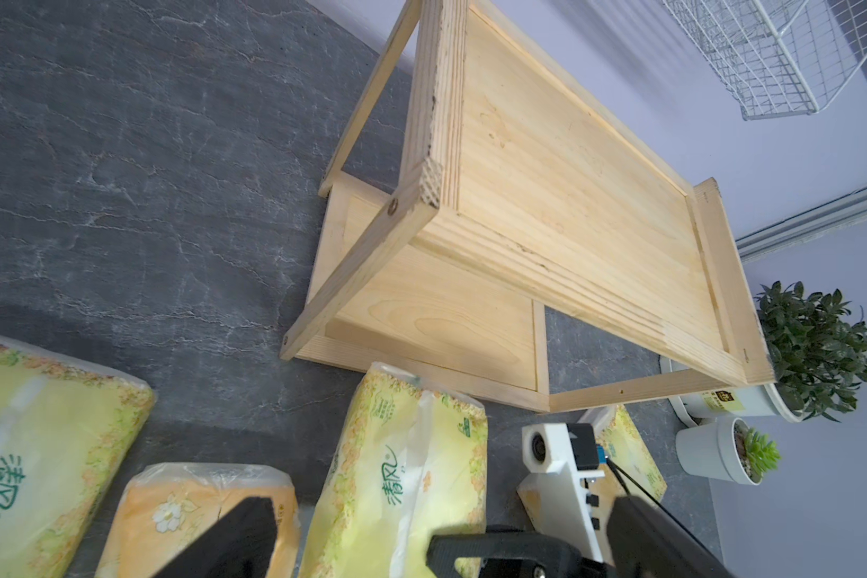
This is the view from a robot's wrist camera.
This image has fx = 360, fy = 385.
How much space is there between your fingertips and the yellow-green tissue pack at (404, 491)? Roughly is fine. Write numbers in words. twelve centimetres
